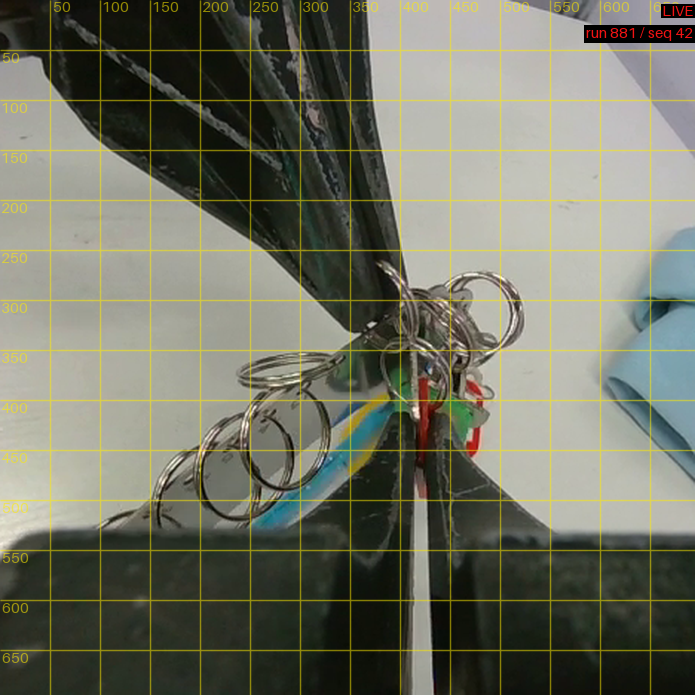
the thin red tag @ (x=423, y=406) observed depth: 5 inches
